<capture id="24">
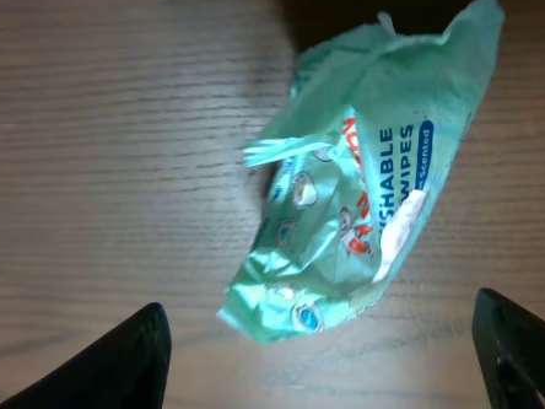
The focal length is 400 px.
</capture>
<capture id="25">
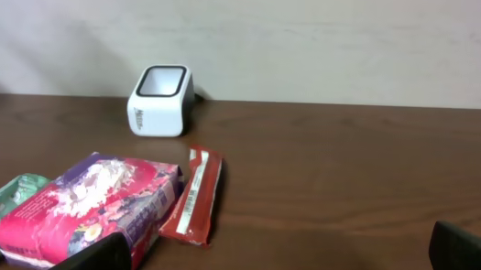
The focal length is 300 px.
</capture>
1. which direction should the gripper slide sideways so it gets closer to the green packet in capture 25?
left
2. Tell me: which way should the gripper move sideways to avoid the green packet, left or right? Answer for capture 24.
left
